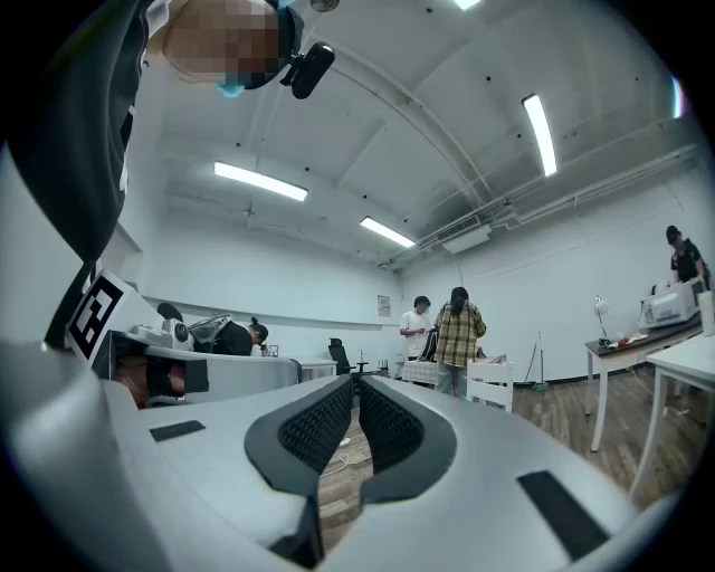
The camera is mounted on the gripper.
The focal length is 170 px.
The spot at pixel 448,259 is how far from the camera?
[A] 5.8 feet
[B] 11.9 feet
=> [B] 11.9 feet
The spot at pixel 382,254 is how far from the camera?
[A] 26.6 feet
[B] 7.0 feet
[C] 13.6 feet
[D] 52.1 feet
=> [C] 13.6 feet
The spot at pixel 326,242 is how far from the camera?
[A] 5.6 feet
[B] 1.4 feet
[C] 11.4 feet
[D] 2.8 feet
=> [C] 11.4 feet
